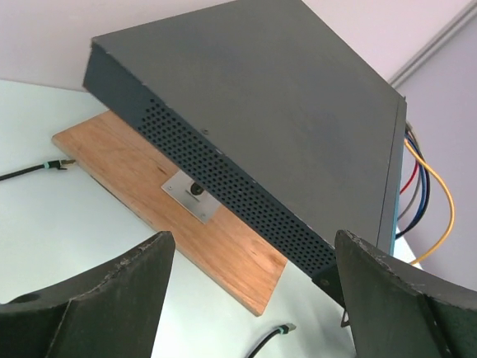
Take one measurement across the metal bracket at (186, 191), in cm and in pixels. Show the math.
Actual span ~ 10.1 cm
Endpoints: (170, 178), (213, 214)
Span in the image = sqrt((213 - 170)**2 + (214 - 178)**2) = 56 px
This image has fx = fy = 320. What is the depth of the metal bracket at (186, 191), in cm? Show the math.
Depth = focal length * actual span / span in the image = 320 * 10.1 / 56 = 57.7 cm
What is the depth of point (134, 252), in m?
0.116
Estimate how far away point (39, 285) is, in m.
0.397
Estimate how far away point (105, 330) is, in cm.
8.5
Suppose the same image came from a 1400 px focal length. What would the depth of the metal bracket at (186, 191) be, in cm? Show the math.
Depth = focal length * actual span / span in the image = 1400 * 10.1 / 56 = 252.5 cm
